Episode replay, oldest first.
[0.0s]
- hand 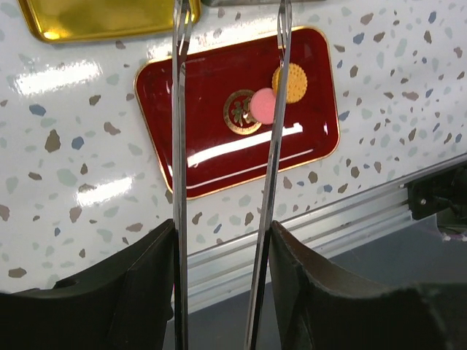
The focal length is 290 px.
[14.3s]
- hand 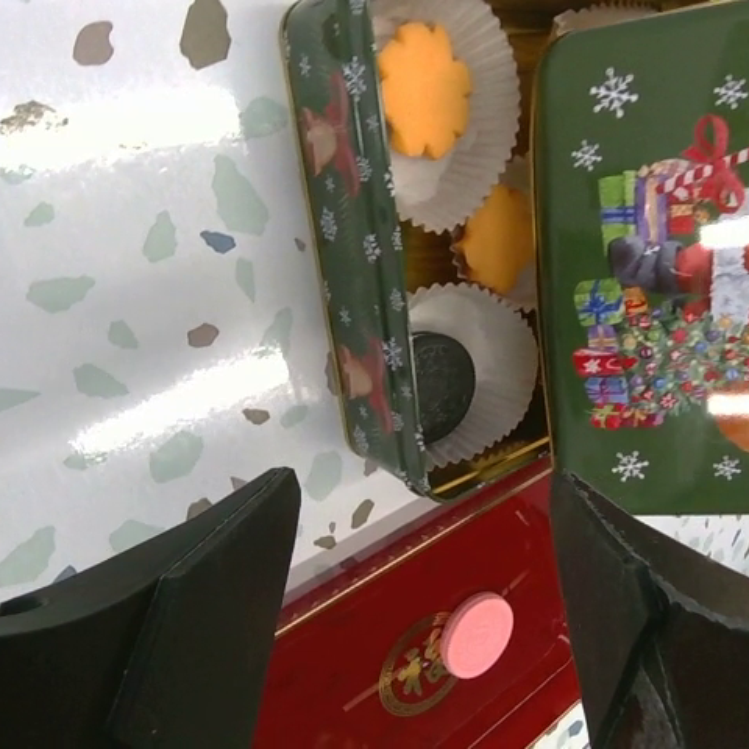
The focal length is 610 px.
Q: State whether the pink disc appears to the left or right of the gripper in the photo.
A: right
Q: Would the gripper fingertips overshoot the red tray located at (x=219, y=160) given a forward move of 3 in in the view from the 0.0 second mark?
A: no
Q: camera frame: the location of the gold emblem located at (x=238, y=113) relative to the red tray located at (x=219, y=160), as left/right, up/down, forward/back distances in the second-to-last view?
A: right 1.0 in, up 2.3 in, back 0.5 in
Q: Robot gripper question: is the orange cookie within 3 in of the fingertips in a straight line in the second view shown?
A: no
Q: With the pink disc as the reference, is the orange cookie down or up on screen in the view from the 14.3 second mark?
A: up
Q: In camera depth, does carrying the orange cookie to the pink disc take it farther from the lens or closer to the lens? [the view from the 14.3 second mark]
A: farther
